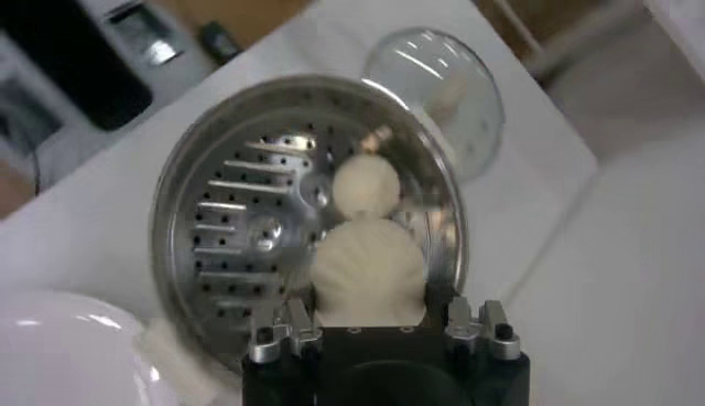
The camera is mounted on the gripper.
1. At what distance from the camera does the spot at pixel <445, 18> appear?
689mm
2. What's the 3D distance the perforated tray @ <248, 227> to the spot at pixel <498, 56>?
608mm
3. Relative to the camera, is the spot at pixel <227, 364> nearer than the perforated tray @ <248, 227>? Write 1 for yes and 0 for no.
1
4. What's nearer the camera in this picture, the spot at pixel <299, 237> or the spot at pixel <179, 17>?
The spot at pixel <299, 237>
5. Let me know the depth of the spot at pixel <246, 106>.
350mm
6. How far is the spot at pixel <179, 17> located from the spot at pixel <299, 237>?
1231mm
